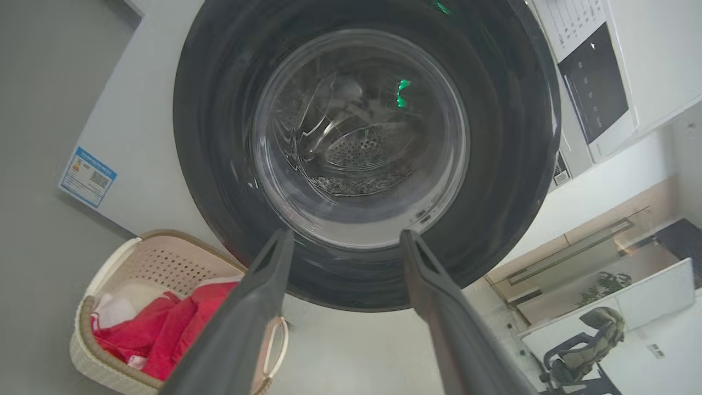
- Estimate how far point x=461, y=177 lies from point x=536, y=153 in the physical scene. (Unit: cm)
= 9.5
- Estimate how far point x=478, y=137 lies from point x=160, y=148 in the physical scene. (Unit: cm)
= 44.8
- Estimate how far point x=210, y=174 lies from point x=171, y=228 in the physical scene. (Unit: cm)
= 16.0
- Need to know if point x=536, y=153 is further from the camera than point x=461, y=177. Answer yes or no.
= No.
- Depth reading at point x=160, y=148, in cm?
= 39.1
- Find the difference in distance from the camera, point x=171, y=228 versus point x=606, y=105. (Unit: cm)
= 8.4
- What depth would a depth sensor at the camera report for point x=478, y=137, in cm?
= 36.0
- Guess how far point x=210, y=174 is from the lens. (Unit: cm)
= 37.6
